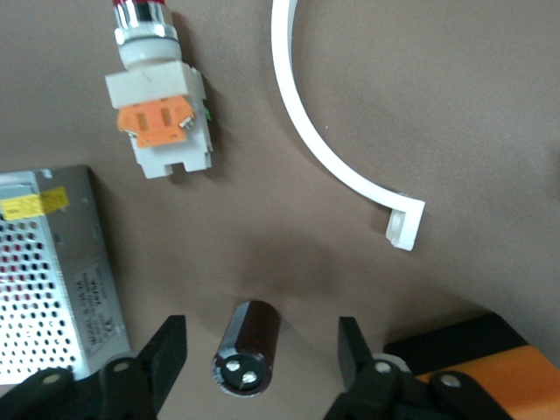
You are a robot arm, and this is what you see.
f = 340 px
will need to grip the capacitor at pixel (243, 359), how wide is it
In centimetres, please. Digits only.
2.8

